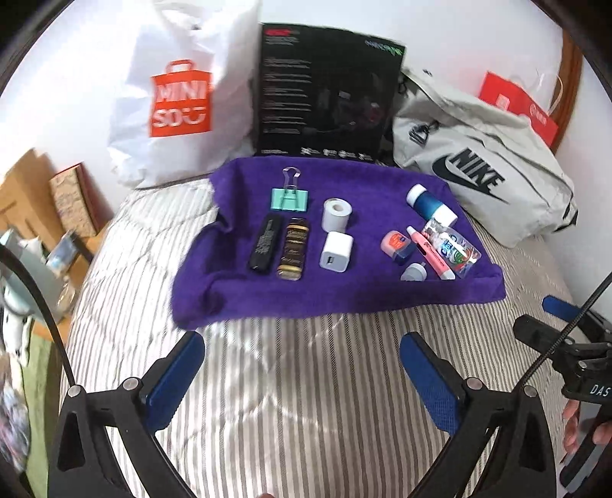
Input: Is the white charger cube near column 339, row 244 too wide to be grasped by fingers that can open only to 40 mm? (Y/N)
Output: N
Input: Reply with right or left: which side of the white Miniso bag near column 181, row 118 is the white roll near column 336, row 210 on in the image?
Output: Right
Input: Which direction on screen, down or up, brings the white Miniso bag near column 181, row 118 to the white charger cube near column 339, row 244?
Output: Down
